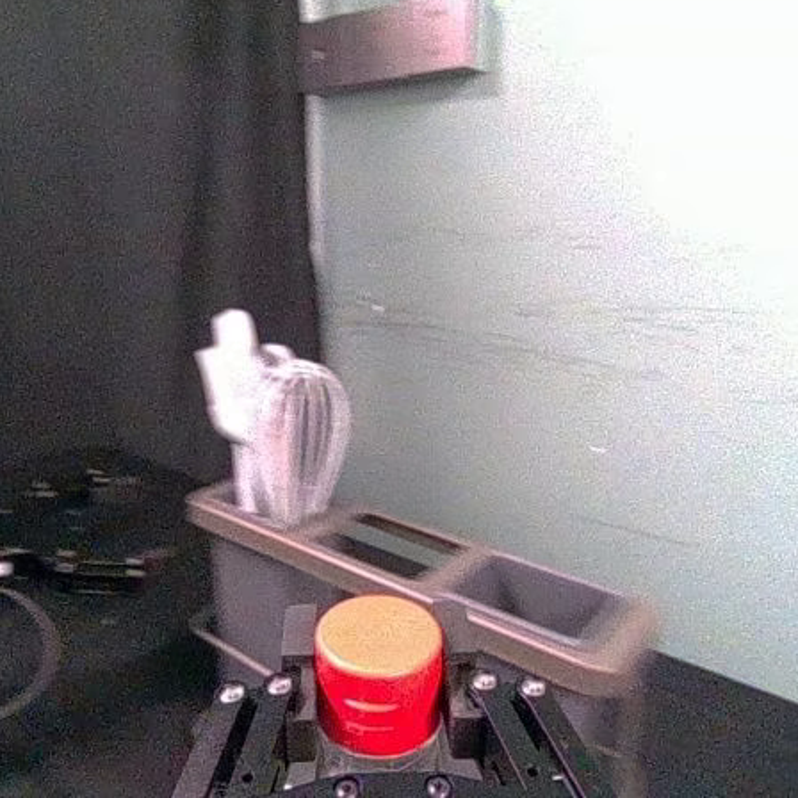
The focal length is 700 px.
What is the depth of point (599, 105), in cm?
74.6
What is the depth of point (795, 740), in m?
0.430
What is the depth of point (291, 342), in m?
1.017
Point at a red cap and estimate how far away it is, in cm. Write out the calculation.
Location: (376, 642)
Opposite edges: (379, 595), (379, 754)
Apparent span = 754 - 595 = 159 px
Actual span: about 2.8 cm
Depth = focal length * actual span / apparent span = 700 * 2.8 / 159 = 12.3 cm
